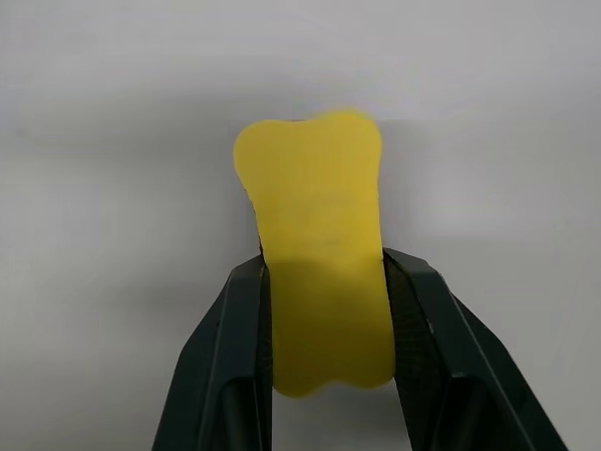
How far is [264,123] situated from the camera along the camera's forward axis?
95mm

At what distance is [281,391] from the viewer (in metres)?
0.087

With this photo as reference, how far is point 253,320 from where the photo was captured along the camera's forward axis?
67 mm

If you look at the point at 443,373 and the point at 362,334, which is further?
the point at 362,334

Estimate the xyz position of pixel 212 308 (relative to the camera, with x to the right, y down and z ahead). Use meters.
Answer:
(-0.016, 0.015, 0.072)

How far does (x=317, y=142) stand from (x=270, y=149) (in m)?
0.011

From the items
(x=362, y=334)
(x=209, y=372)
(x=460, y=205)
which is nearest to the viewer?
(x=209, y=372)

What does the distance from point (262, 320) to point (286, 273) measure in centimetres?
1.8

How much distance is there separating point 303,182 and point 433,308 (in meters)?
0.039

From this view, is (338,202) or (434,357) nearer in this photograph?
(434,357)

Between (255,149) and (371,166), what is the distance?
0.027 meters

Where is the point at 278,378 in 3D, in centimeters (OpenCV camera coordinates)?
(-0.5, 3.4, 8.7)

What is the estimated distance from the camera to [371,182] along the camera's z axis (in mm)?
91

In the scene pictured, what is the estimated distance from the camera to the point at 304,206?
89mm

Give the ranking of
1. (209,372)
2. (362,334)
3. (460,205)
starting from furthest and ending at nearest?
(460,205), (362,334), (209,372)

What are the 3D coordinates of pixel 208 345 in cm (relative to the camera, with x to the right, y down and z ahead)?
(-1.5, 2.0, 6.5)

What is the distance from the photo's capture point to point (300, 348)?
0.283ft

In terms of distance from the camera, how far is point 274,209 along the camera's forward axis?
3.54 inches

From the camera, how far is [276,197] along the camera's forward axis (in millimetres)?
90

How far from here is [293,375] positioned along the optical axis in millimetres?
86
